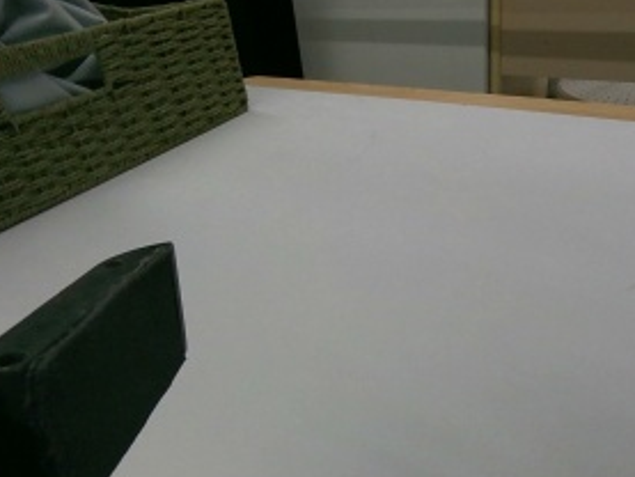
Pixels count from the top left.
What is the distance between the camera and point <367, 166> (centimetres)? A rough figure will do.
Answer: 39 centimetres
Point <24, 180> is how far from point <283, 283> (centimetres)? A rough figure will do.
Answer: 25 centimetres
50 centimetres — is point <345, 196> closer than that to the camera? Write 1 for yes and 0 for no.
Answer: 1
